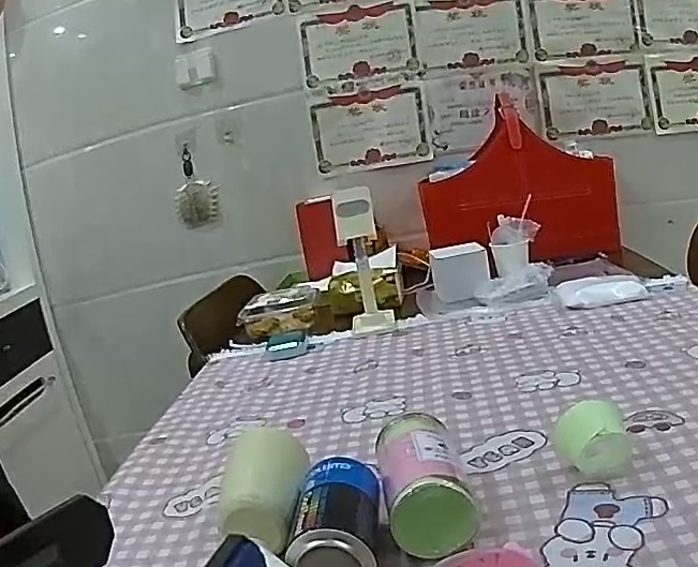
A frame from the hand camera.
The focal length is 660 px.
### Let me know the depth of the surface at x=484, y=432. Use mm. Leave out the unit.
651

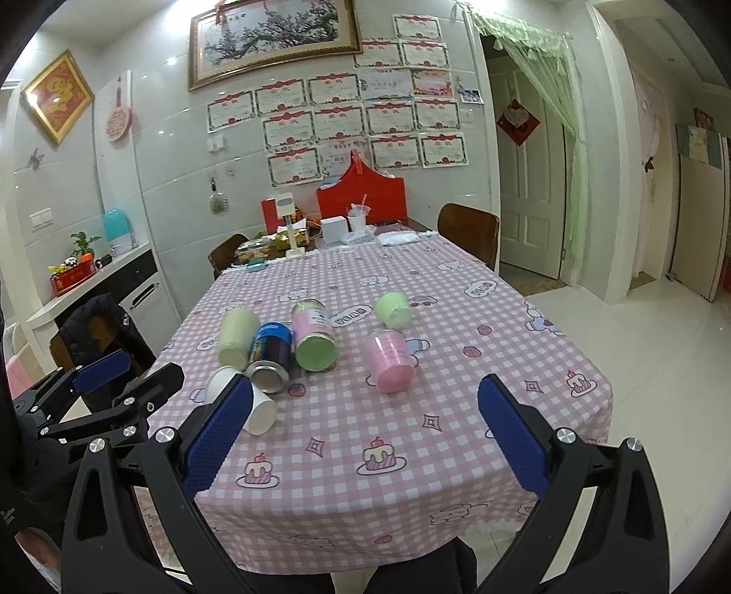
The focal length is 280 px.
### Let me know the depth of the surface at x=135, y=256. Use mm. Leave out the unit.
1188

